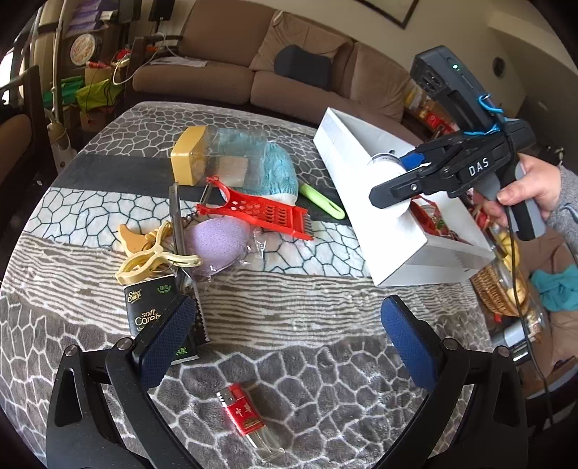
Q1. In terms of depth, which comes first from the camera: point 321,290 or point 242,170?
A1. point 321,290

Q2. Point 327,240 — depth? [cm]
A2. 31.3 centimetres

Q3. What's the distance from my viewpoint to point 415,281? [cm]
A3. 29.1 centimetres

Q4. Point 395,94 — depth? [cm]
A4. 134.7 centimetres

